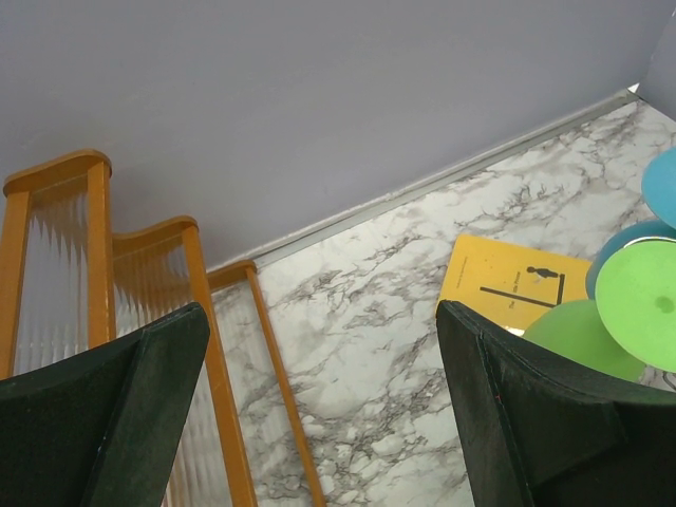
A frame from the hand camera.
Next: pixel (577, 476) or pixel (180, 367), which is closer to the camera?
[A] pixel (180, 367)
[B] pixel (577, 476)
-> [B]
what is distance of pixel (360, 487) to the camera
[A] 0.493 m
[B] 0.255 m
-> [A]
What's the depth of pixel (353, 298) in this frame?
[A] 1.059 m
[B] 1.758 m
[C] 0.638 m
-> [C]
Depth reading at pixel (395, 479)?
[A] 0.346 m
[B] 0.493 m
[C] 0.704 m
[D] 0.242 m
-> [B]
